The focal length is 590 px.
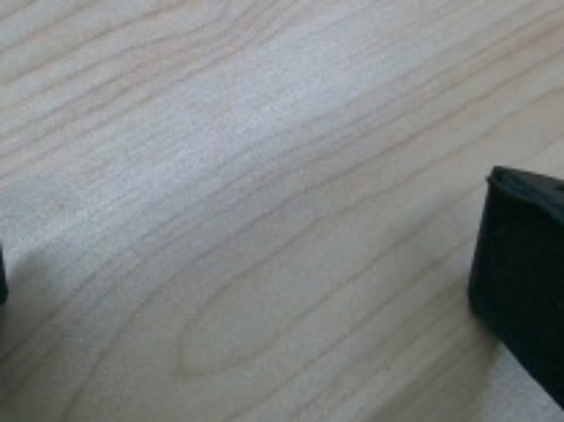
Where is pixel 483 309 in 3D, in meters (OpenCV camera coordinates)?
(0.033, 0.016, 0.102)

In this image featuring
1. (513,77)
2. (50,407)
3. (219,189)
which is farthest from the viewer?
(513,77)

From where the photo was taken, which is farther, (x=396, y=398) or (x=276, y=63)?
(x=276, y=63)

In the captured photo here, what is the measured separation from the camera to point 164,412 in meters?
0.091

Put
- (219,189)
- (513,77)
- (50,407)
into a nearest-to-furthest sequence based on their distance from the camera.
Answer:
(50,407) < (219,189) < (513,77)

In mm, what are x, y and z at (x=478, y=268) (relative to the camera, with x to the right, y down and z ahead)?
(32, 9, 102)

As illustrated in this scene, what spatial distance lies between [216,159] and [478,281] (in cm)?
5.0

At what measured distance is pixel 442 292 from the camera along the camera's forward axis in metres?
0.106

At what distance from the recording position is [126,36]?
0.393 ft

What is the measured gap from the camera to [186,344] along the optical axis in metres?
0.096

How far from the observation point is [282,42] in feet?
0.409

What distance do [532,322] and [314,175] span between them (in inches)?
1.76

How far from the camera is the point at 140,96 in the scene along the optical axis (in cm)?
11.4

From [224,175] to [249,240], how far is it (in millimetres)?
14

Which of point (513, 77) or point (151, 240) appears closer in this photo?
point (151, 240)

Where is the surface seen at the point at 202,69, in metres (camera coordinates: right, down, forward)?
(-0.016, -0.029, 0.119)

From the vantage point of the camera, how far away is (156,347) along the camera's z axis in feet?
0.311

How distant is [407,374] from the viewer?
3.90 inches

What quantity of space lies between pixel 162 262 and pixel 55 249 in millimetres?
19

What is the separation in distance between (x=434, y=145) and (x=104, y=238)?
0.065 meters

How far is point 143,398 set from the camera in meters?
0.091

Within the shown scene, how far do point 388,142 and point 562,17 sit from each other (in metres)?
0.053
